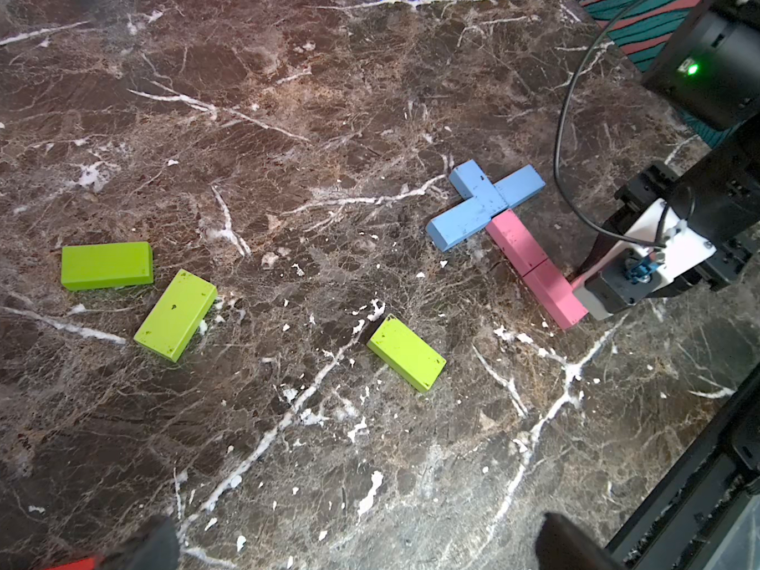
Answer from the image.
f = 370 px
After a horizontal flip (left swapped with right), which half of the image would the light blue block at <521, 183> be in, right or left?
=> Left.
Is the light blue block at <521, 183> more or less of a hazard to an arm working on the right side of the view than to one on the left?
=> More.
